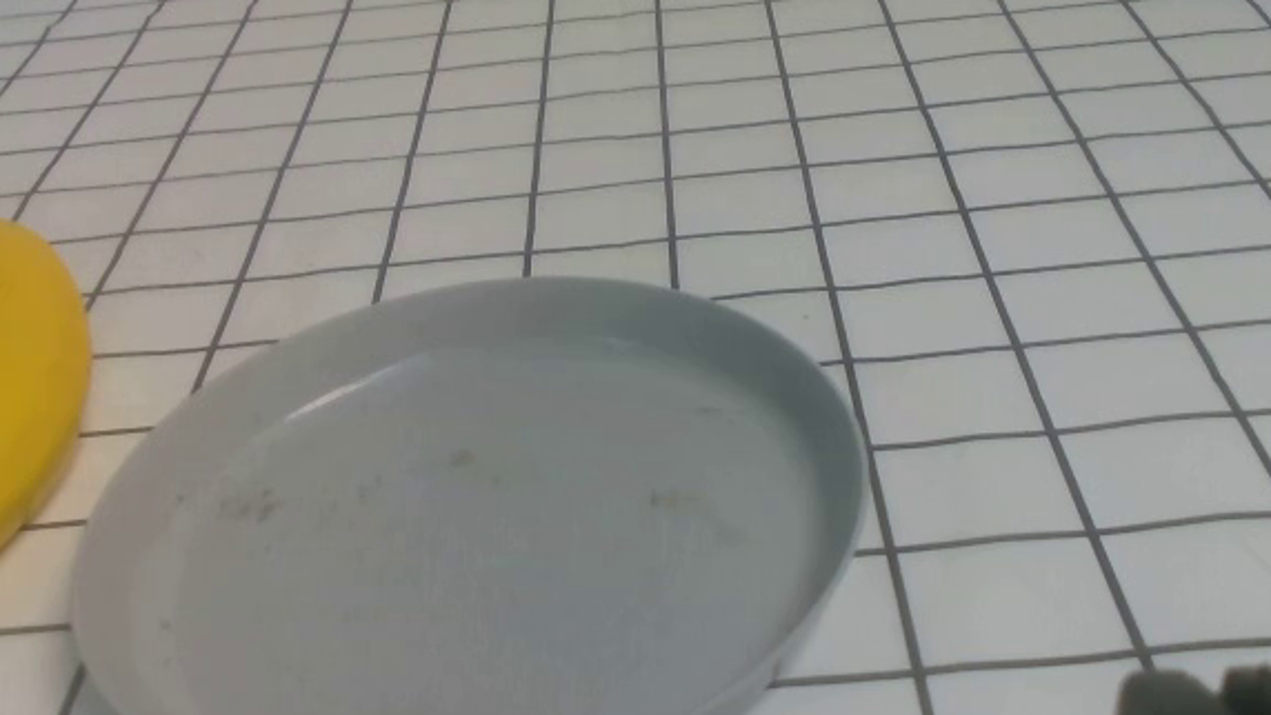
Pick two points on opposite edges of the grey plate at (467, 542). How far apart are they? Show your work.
Real size ~ 18.4 cm
Opposite edges: (72, 619), (866, 487)
Apparent size = sqrt((866 - 72)**2 + (619 - 487)**2) = 805 px
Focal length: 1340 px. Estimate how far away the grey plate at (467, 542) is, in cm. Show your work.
Distance from the camera = focal length * real size / apparent size = 1340 * 18.4 / 805 = 30.6 cm
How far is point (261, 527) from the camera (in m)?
0.35
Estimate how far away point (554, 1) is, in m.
0.61
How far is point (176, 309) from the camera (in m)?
0.44
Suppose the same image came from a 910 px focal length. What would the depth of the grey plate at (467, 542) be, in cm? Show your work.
Distance from the camera = focal length * real size / apparent size = 910 * 18.4 / 805 = 20.8 cm
